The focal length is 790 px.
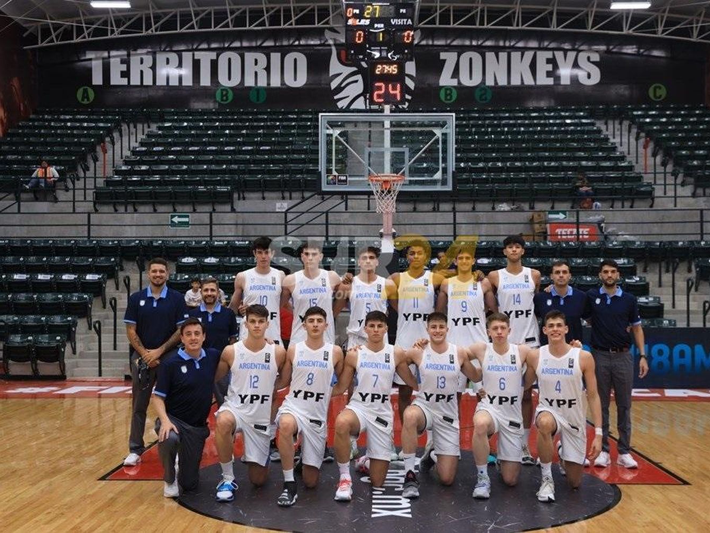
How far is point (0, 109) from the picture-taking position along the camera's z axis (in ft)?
78.8

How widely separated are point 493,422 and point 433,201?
11859 mm

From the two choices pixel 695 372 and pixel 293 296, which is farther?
pixel 695 372

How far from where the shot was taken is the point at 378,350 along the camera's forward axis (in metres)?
6.35

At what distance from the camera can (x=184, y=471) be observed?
19.8ft

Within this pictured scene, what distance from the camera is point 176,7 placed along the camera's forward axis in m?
25.3

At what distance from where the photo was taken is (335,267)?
13909 millimetres

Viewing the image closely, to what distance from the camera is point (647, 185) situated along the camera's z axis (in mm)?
18105

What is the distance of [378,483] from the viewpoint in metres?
6.10

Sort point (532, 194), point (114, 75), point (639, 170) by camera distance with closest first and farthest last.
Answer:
point (532, 194) → point (639, 170) → point (114, 75)

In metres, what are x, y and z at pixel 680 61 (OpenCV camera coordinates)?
(10.86, -6.84, 26.05)

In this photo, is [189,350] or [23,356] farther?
[23,356]

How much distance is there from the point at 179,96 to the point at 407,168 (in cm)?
1539

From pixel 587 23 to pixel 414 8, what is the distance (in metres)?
13.5

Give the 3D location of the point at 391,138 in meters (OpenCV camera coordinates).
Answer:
(0.64, -2.23, 13.75)

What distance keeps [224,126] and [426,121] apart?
37.4 feet

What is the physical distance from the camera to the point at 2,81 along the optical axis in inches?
953

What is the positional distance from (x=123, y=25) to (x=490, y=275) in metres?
22.0

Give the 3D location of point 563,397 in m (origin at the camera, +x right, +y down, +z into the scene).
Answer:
(1.65, 1.04, 6.19)

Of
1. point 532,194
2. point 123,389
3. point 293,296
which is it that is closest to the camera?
point 293,296

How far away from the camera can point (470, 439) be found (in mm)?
7957

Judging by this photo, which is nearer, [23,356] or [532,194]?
[23,356]

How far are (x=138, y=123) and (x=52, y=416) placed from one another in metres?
17.7
